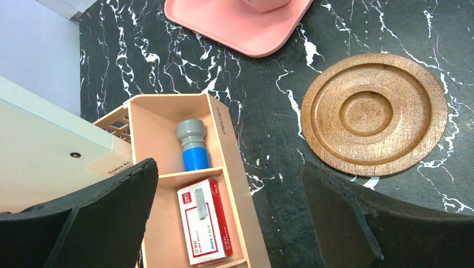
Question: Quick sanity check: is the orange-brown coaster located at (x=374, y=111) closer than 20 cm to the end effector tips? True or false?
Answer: True.

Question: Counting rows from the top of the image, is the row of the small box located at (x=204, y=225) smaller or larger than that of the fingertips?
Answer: The row number is larger for the small box located at (x=204, y=225).

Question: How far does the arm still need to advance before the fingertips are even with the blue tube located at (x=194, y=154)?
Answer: Around 6.7 cm forward.

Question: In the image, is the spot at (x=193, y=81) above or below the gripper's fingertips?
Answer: In the image, the spot at (x=193, y=81) is above the gripper's fingertips.

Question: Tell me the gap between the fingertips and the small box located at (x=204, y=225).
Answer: I estimate 9.3 cm.

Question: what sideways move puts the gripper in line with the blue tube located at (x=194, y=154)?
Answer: Should be 3.8 cm left.

